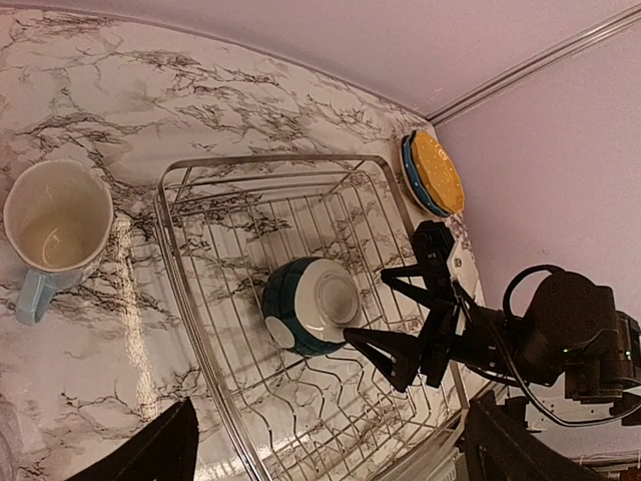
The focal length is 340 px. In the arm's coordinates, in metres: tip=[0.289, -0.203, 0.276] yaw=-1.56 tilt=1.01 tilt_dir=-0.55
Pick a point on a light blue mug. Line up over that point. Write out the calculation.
Light blue mug: pixel (58, 207)
Going straight down, the gripper lands at: (155, 380)
Gap right in the image ≈ -0.119 m
Gap up in the image ≈ 0.130 m
Image right, in the arm's axes = (cos(yaw), sin(yaw)) = (cos(-1.56), sin(-1.56)) = (0.011, -1.000)
Image up, in the arm's axes = (-sin(yaw), cos(yaw)) = (1.000, 0.011)
Move = gap right × image right + gap up × image up = -0.119 × (0.011, -1.000) + 0.130 × (1.000, 0.011) = (0.129, 0.120) m
Goal = tip + move = (0.289, -0.203) + (0.129, 0.120) = (0.418, -0.083) m
Length of the move = √(0.129² + 0.120²) = 0.176 m
Lined up to begin with (within 0.02 m)? 0.176 ≥ 0.02, so no
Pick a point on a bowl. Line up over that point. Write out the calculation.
Bowl: pixel (310, 303)
Going straight down, the gripper lands at: (155, 380)
Gap right in the image ≈ 0.129 m
Gap up in the image ≈ 0.085 m
Image right, in the arm's axes = (cos(yaw), sin(yaw)) = (cos(-1.56), sin(-1.56)) = (0.011, -1.000)
Image up, in the arm's axes = (-sin(yaw), cos(yaw)) = (1.000, 0.011)
Move = gap right × image right + gap up × image up = 0.129 × (0.011, -1.000) + 0.085 × (1.000, 0.011) = (0.086, -0.128) m
Goal = tip + move = (0.289, -0.203) + (0.086, -0.128) = (0.375, -0.331) m
Length of the move = √(0.086² + (-0.128)²) = 0.154 m
Lined up to begin with (within 0.02 m)? 0.154 ≥ 0.02, so no
